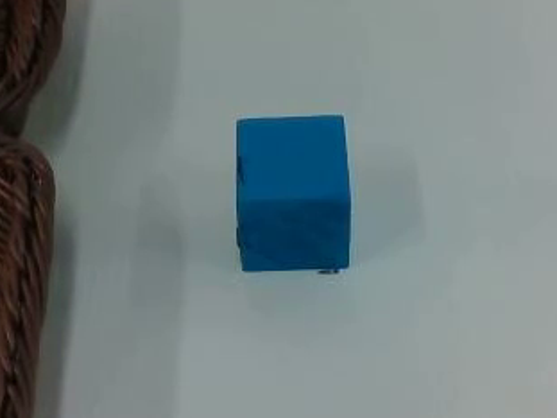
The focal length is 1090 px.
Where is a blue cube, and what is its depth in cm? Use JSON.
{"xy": [291, 191], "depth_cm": 45.3}
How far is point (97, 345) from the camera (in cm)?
46.7
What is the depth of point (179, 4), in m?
0.615
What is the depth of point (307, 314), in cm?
47.0
